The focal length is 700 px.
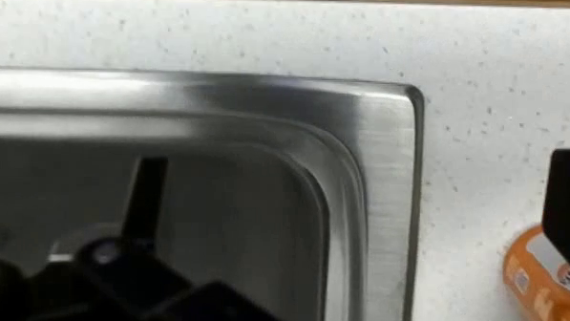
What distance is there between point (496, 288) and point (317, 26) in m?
0.20

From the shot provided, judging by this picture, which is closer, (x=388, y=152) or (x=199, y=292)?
(x=199, y=292)

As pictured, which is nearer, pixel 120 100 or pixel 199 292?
pixel 199 292

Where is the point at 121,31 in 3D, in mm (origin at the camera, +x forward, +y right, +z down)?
(360, -86, -68)

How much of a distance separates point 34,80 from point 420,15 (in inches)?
8.23

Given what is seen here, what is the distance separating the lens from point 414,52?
0.39 metres

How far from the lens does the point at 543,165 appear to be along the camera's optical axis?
42.0cm

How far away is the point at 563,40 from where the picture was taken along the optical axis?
39.6cm

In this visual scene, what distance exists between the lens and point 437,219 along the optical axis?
42.4 cm

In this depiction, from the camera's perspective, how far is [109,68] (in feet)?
1.20

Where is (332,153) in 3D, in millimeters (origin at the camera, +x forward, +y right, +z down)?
(393, 26, -4)

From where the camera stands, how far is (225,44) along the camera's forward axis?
0.37m

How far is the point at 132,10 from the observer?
35.7cm

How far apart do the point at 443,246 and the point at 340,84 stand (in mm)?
121

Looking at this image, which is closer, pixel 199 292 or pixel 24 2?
pixel 199 292

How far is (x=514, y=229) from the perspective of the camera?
0.43 metres

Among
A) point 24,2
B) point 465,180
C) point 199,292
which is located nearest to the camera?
point 199,292

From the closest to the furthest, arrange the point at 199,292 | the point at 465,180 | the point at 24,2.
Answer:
the point at 199,292 < the point at 24,2 < the point at 465,180

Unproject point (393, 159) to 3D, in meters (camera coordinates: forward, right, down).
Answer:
(0.398, 0.060, -0.001)

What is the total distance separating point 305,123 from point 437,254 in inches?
4.68

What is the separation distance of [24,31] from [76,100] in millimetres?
45

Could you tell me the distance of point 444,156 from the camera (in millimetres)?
411

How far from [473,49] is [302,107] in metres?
0.10
